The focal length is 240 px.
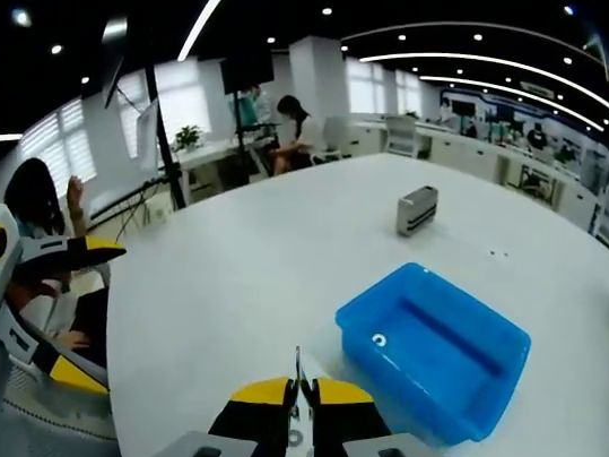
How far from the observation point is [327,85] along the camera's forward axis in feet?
11.94

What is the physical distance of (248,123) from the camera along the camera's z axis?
1.65m

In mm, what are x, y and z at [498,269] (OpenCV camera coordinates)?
(319, 54, 293)

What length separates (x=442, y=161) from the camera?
2.25 metres

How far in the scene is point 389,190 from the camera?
0.61 meters

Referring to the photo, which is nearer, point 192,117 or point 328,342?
point 328,342

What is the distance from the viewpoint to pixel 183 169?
1.80 metres

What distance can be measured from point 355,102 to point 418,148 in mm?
3058

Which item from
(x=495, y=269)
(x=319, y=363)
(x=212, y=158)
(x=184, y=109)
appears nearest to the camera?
(x=319, y=363)

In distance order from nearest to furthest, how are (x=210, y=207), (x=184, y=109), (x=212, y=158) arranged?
(x=210, y=207), (x=212, y=158), (x=184, y=109)

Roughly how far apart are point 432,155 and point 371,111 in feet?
11.27

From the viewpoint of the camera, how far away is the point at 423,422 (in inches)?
5.24

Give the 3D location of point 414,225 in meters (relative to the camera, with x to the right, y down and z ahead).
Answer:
(0.192, -0.009, 0.390)

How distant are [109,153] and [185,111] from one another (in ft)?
4.87

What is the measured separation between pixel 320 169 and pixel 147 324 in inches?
28.72

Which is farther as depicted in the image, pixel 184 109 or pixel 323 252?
pixel 184 109

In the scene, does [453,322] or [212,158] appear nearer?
[453,322]

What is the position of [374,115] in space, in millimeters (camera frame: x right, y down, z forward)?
(1696, -2802, 5256)

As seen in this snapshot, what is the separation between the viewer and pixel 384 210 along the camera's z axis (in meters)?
0.50

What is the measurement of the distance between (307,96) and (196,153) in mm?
2401

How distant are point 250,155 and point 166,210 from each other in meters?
1.82

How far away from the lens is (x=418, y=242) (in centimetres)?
38.0

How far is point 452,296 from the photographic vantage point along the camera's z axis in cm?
20.7
